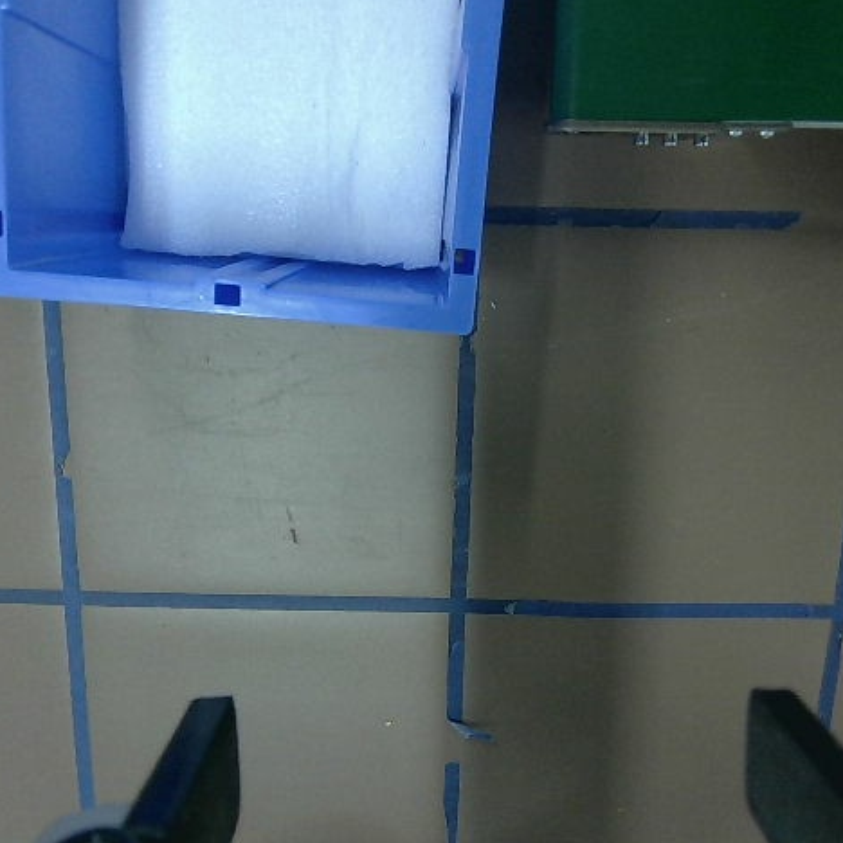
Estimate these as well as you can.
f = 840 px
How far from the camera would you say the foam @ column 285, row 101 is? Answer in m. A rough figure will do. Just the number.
0.42
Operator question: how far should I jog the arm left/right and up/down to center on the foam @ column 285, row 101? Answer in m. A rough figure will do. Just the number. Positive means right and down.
-0.08, -0.18
